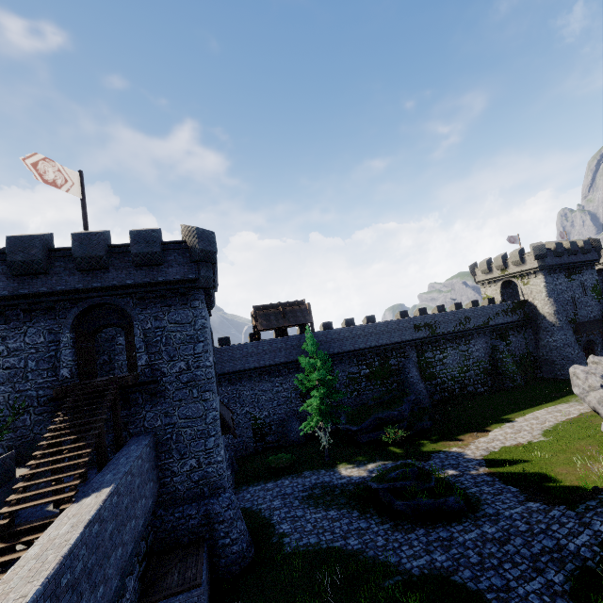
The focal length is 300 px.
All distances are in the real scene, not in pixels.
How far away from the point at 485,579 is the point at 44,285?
885 inches

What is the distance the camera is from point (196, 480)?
15328 mm

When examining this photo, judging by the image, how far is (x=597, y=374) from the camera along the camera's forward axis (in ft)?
55.1

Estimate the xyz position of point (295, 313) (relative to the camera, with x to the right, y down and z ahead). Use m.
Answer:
(-0.68, 1.30, 33.31)

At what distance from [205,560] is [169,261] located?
14027mm

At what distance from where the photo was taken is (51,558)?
6184mm

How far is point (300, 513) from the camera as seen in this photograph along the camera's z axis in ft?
57.8

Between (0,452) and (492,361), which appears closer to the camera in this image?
(0,452)

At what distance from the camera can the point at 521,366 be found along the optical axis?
3928cm

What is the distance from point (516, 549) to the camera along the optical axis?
12.3 m

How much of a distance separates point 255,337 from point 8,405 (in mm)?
22004

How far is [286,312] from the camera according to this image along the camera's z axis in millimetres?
33312

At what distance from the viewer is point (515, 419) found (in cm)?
2647

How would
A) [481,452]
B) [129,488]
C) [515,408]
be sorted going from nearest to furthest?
[129,488] < [481,452] < [515,408]

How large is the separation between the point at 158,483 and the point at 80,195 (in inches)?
602

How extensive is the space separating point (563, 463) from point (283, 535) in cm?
1716

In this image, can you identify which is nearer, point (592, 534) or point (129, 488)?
point (129, 488)

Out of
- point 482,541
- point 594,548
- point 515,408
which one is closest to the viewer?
point 594,548

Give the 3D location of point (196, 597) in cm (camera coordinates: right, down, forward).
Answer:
(-402, 1133, 1153)

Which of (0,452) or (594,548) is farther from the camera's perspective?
(0,452)

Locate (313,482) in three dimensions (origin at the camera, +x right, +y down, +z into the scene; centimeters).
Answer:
(82, 1260, 2095)

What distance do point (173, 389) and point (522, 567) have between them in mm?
16614

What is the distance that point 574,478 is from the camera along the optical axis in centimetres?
1656
